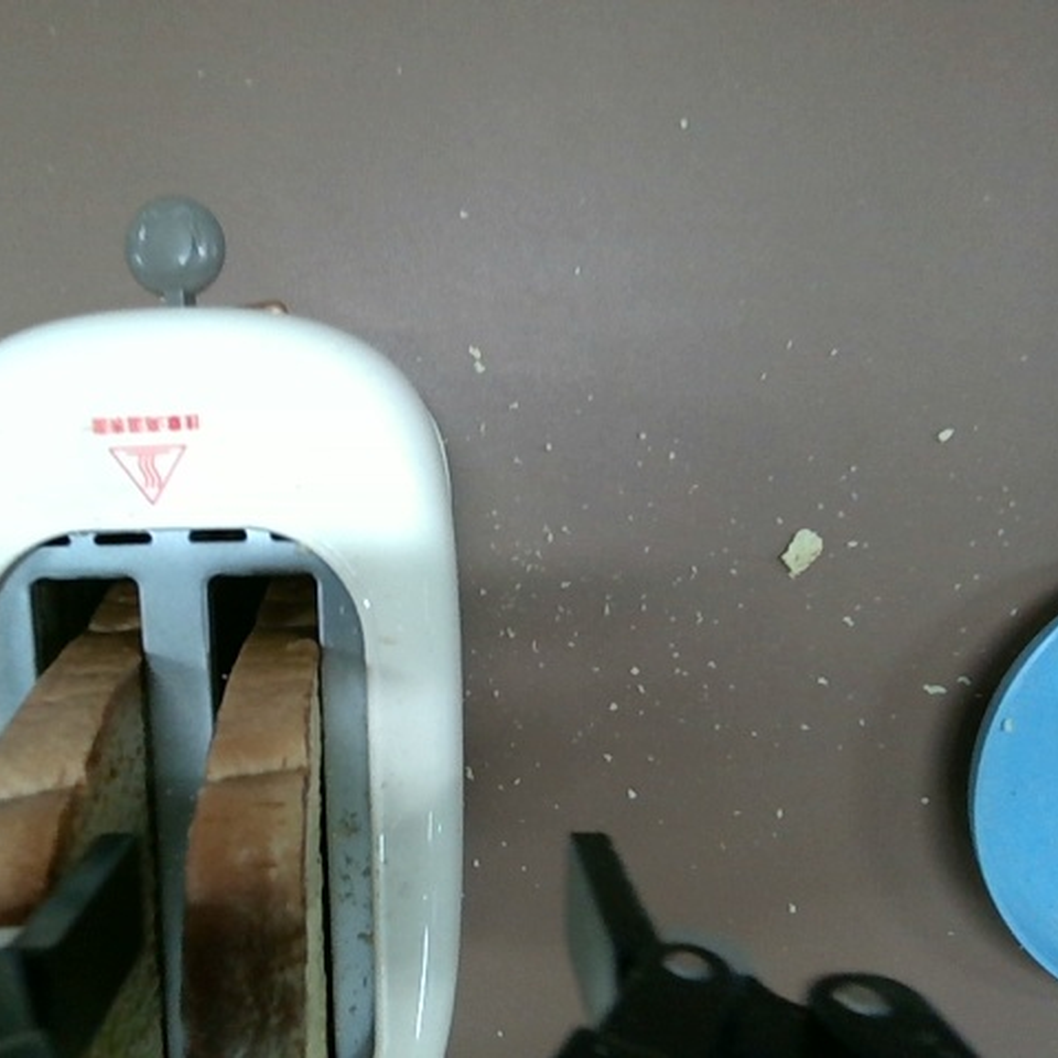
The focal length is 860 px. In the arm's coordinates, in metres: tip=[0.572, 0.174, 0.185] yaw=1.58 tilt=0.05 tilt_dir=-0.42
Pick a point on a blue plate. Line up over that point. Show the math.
Blue plate: pixel (1041, 754)
Where the gripper would land: (366, 790)
Gap right in the image ≈ 0.271 m
Gap up in the image ≈ -0.059 m (as if seen from straight overhead; perspective puts the point's pixel above the landing spot)
Image right, in the arm's axes = (cos(yaw), sin(yaw)) = (cos(1.58), sin(1.58)) = (-0.009, 1.000)
Image up, in the arm's axes = (-sin(yaw), cos(yaw)) = (-1.000, -0.009)
Move = gap right * image right + gap up * image up = 0.271 * (-0.009, 1.000) + (-0.059) * (-1.000, -0.009) = (0.057, 0.272) m
New position = tip + move = (0.572, 0.174) + (0.057, 0.272) = (0.629, 0.446) m
Distance to move = sqrt(0.057^2 + 0.272^2) = 0.278 m
Already lined up (within 0.02 m)? 0.278 >= 0.02, so no
